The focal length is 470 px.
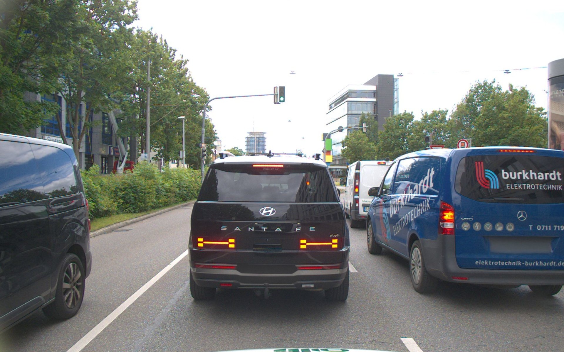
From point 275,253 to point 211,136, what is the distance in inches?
2993

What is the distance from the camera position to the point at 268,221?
485 centimetres

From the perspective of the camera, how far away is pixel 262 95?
92.8 ft

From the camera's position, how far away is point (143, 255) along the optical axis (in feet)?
30.9

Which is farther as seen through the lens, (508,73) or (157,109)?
(157,109)

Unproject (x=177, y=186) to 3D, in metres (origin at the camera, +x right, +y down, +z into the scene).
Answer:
(-5.01, 0.59, 21.80)

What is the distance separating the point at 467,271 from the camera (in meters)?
5.40

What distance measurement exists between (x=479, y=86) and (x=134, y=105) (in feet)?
146

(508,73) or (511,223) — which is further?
(508,73)

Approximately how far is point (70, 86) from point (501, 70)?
1293 inches

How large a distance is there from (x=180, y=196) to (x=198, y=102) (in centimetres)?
2661

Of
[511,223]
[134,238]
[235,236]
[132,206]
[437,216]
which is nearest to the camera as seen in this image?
[235,236]

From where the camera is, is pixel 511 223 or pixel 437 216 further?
pixel 437 216

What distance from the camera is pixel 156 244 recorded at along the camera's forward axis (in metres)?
10.8

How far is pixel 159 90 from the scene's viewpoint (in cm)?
4235

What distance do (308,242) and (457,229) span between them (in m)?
1.92

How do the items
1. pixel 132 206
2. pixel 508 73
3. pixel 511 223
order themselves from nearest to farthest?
1. pixel 511 223
2. pixel 132 206
3. pixel 508 73

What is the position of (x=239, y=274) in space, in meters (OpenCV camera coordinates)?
(-0.48, 0.99, 4.85)

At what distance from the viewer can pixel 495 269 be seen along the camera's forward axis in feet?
17.9

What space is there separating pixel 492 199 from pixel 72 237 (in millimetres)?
4640

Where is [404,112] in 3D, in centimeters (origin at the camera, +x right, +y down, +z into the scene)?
(1680, -829, 6780)

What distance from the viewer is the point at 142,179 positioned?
59.0ft

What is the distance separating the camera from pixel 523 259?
17.8 feet
